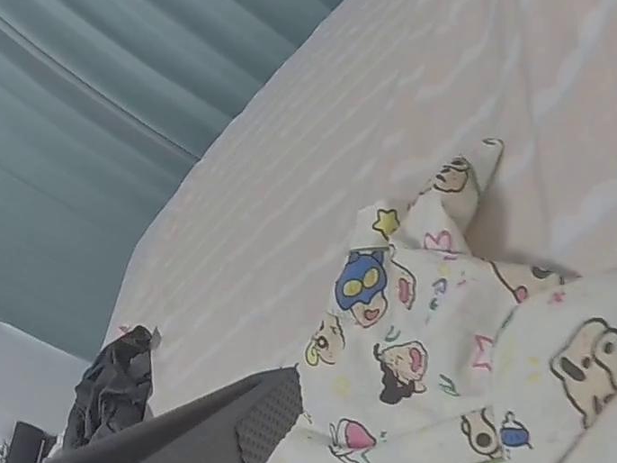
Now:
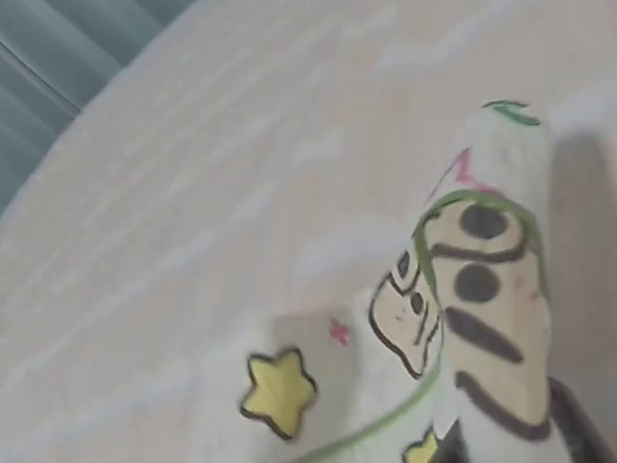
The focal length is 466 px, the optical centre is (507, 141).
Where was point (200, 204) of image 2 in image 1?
[330, 180]
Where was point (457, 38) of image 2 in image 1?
[447, 81]
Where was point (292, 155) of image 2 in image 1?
[380, 145]
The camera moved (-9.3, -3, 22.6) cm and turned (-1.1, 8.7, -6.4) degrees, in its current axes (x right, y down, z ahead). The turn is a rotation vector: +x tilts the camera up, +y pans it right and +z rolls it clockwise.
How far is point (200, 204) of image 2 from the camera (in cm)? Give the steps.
Match in image 1: (330, 180)
Lens distortion: too large to triangulate
Depth ~ 25.4 cm
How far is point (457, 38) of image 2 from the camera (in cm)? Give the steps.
Match in image 1: (447, 81)
Lens distortion: small
Without the rotation = (447, 81) rotated by (1.1, -8.7, 6.4) degrees = (381, 59)
Disparity in x = 381 - 457 = -76 px
Pixels from centre = 381 - 507 = -126 px
Depth = (focal length * move right - pixels from centre * move ahead) / disparity = (466 * (-9.3) - (-126) * 22.6) / (-76) = (-4333.8 - (-2847.6)) / (-76) = -1486.2 / (-76) = 19.6 cm
